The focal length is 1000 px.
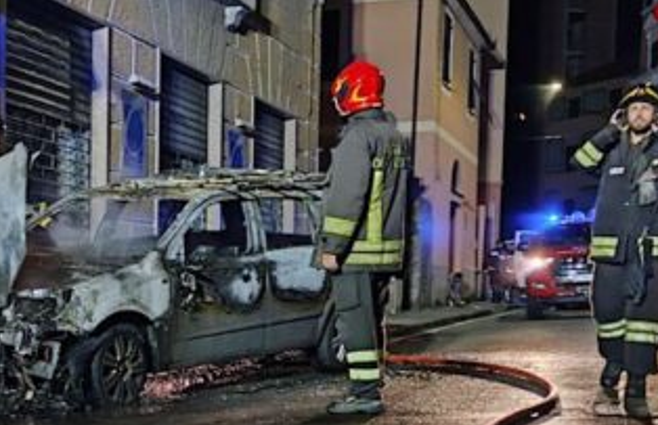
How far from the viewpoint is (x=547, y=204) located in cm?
4783

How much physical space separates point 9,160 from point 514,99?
145 ft

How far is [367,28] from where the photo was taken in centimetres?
2326

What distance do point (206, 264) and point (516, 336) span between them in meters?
6.31

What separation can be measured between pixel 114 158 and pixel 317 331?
10.4 feet

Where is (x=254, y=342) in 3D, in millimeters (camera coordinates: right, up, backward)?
(-565, -979, -7521)

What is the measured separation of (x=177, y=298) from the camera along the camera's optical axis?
6780 millimetres

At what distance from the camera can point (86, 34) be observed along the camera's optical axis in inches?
386

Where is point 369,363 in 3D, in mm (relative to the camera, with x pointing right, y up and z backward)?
(241, -907, -6053)

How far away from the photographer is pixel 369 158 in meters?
5.92

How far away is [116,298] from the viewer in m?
6.31

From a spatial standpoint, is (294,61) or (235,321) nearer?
(235,321)

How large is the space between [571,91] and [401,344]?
37.9 m

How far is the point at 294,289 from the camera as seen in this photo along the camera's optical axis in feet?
26.0

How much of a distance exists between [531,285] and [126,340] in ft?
35.7

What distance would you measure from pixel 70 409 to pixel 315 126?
36.1 feet

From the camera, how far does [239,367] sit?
8789mm

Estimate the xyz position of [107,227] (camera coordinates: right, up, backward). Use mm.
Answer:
(-1736, -115, -7729)

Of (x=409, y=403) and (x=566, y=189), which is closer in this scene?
(x=409, y=403)

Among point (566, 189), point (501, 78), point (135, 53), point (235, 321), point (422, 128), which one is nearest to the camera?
point (235, 321)

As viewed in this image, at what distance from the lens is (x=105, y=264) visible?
22.0 feet

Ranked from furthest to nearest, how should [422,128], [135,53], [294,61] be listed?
[422,128] > [294,61] > [135,53]
